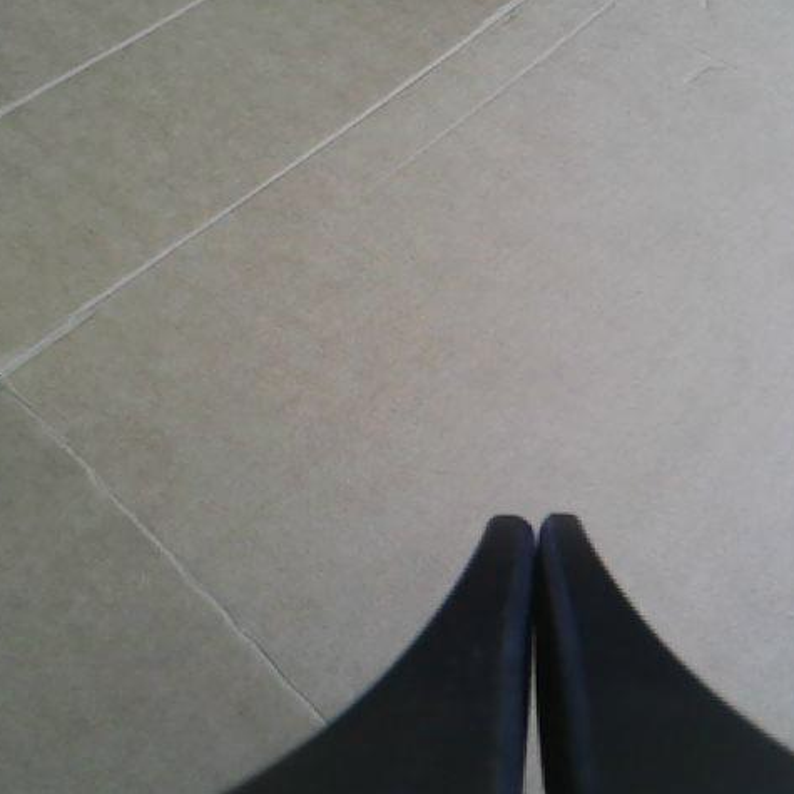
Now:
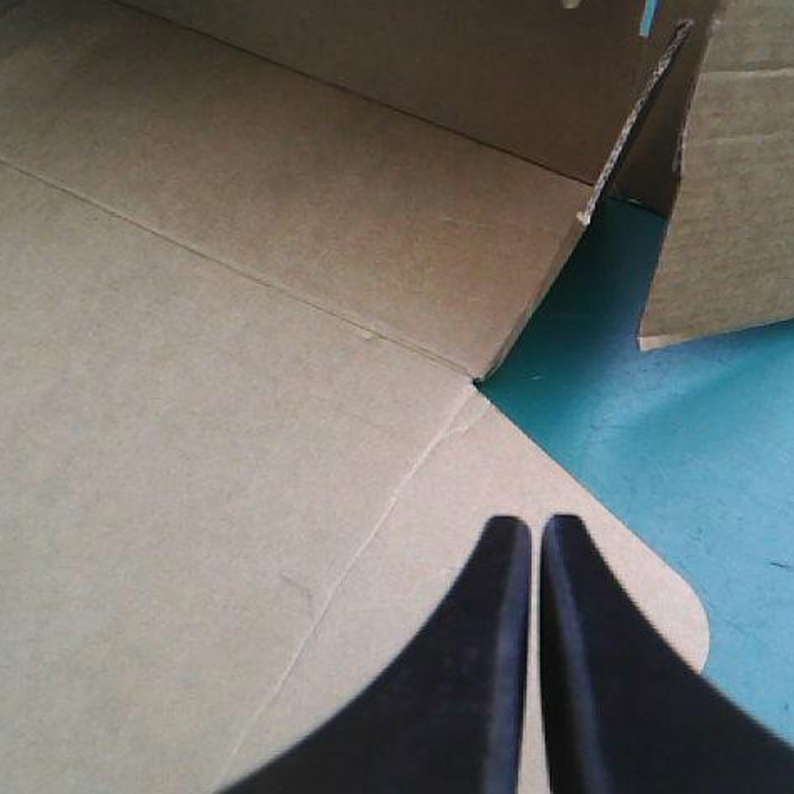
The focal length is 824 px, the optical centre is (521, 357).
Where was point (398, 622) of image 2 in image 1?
hidden
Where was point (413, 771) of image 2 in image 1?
on the gripper
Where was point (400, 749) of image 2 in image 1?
on the gripper
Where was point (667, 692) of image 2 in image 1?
on the gripper
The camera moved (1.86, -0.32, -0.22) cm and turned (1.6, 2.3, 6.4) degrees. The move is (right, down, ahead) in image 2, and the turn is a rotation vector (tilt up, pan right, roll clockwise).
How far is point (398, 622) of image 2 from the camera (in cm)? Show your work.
Match in image 1: hidden, so can't triangulate
Depth ≈ 23.0 cm
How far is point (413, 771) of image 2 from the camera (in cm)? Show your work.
Match in image 1: it moves with the camera, so can't triangulate
Depth ≈ 6.2 cm
